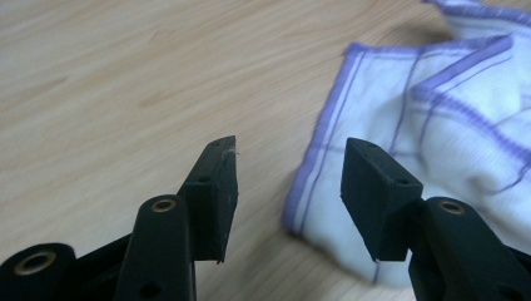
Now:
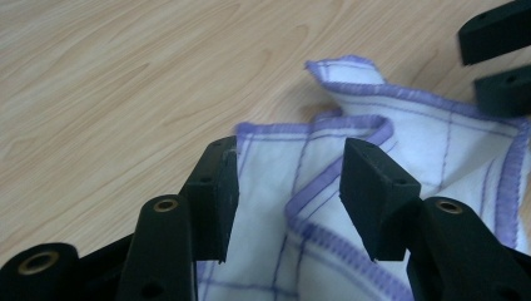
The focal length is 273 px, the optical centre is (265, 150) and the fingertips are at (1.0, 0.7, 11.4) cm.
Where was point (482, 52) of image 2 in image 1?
out of view
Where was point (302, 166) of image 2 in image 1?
[413, 75]
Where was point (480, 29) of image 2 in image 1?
out of view
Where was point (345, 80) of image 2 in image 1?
[469, 3]
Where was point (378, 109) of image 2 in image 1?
[495, 32]
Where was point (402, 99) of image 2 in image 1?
[521, 24]
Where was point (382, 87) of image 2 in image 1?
[506, 10]
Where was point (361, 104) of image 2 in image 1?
[478, 28]
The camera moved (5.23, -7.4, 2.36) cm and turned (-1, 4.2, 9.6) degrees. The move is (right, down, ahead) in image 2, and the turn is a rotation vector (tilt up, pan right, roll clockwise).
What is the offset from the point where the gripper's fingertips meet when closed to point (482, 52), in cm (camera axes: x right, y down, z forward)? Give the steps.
Same point in image 1: out of view, so can't triangulate
Depth by eye ≈ 13.4 cm
Right of the camera ≈ 10.8 cm
Down from the camera ≈ -4.9 cm
Offset = (right, down, depth) - fingertips = (10.8, -4.9, 13.4) - (1.0, 0.7, 11.4) = (9.8, -5.6, 2.0) cm
Between the fingers? no
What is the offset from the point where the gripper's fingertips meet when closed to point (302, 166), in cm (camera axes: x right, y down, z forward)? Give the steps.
Same point in image 1: (413, 75)
Lens distortion: small
With the camera's turn undone = (413, 75) rotated by (1, -4.2, -9.6) degrees = (375, 51)
Disparity in y = 51 - 166 = -115 px
Pixels from centre = 51 - 150 = -99 px
Depth = (focal length × move down - pixels from centre × move ahead) / disparity = (273 × (-7.4) - (-99) × 2.36) / (-115) = (-2020.2 - (-233.64)) / (-115) = -1786.56 / (-115) = 15.5 cm
Right of the camera = (x - centre x) × depth / focal length = (302 - 265) × 15.5 / 273 = 2.1 cm
Down from the camera = (y - centre y) × depth / focal length = (166 - 150) × 15.5 / 273 = 0.9 cm
Offset = (right, down, depth) - fingertips = (2.1, 0.9, 15.5) - (1.0, 0.7, 11.4) = (1.1, 0.2, 4.1) cm
Between the fingers? no
